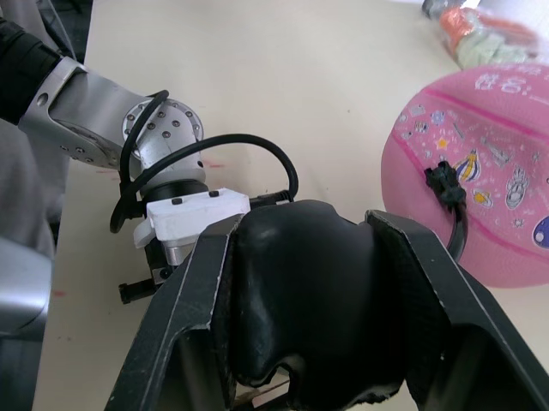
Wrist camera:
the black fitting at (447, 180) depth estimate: 21.8 centimetres.
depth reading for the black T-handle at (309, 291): 6.8 centimetres.
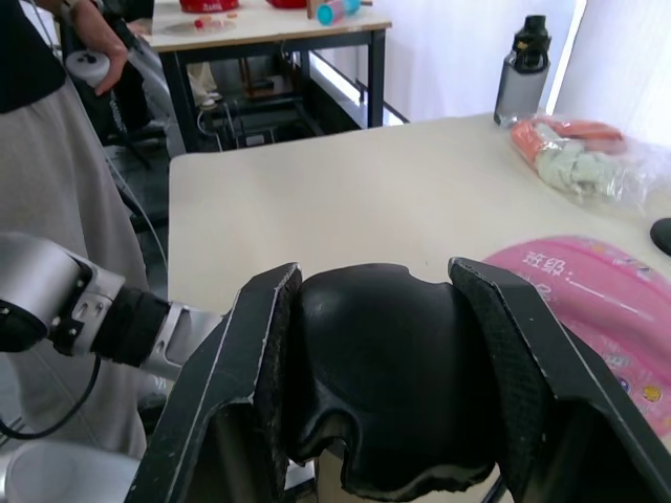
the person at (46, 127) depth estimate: 58.6 centimetres.
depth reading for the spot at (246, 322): 7.0 centimetres.
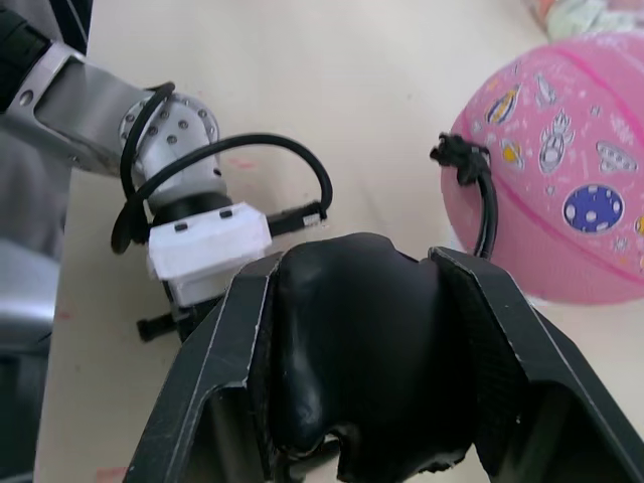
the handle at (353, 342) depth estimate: 7.0 centimetres.
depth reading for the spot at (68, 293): 26.2 centimetres.
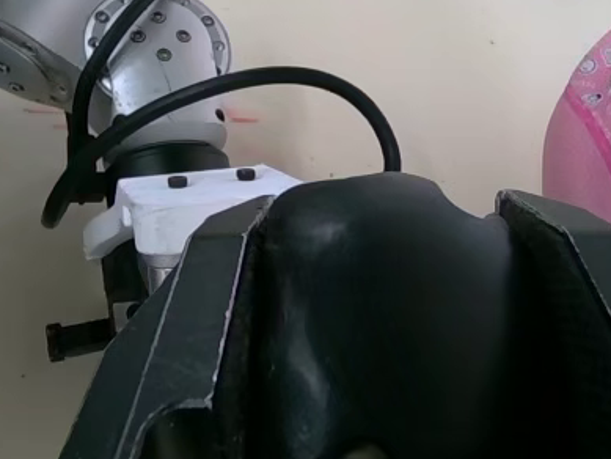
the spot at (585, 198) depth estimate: 26.6 centimetres.
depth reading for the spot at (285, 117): 35.3 centimetres.
